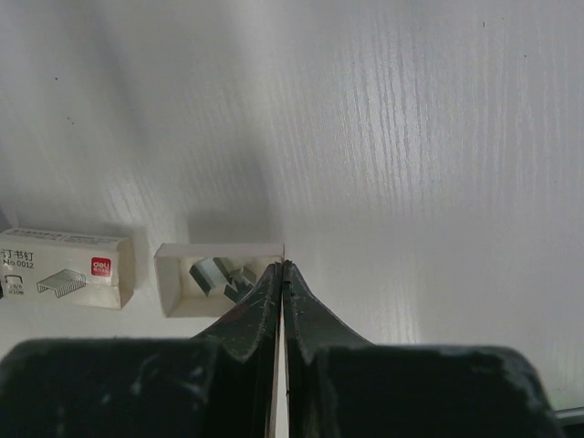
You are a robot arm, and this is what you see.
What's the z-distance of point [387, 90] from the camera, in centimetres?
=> approximately 14.7cm
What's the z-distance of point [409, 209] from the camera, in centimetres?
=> approximately 16.6cm
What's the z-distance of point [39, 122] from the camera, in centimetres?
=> approximately 15.0cm
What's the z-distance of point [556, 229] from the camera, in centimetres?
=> approximately 17.1cm
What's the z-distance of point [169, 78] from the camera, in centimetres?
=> approximately 14.4cm
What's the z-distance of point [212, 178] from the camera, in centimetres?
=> approximately 16.0cm
